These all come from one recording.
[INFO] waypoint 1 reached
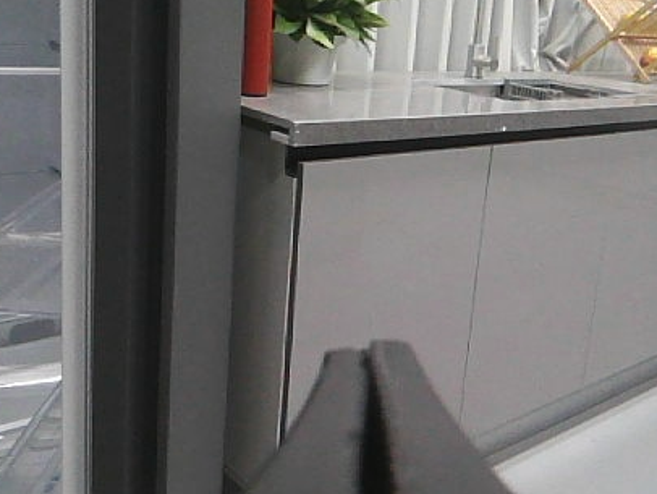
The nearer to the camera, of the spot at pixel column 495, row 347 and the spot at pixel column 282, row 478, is the spot at pixel column 282, row 478.
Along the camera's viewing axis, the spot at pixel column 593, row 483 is 1.79 meters out.
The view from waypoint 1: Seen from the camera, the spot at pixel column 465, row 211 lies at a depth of 1.47 meters.
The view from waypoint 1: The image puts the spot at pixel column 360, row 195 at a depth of 1.27 meters.
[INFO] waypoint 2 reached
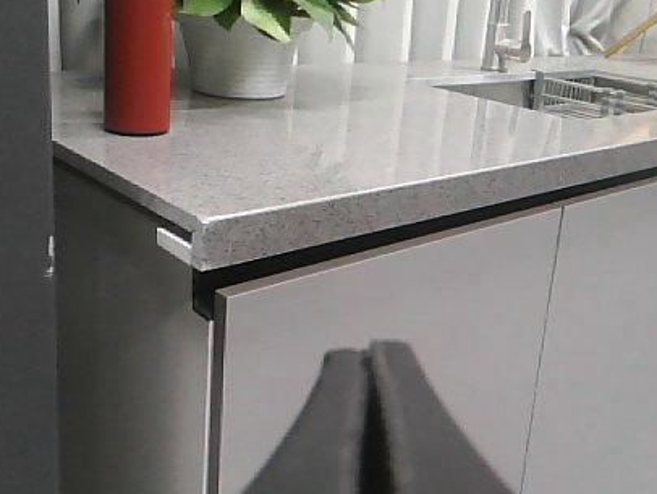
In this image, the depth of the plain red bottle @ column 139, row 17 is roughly 0.81 meters.
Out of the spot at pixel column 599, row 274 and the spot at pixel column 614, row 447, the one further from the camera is the spot at pixel column 614, row 447.
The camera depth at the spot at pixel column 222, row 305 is 0.67 meters.
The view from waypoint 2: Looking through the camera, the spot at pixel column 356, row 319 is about 0.77 meters away.
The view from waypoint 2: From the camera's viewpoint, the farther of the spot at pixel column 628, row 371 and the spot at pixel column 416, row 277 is the spot at pixel column 628, row 371.
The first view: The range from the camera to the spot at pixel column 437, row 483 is 0.08 meters.
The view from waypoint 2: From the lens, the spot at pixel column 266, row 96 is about 1.15 meters away.
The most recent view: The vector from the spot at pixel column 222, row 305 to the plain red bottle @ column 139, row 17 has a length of 0.33 meters.
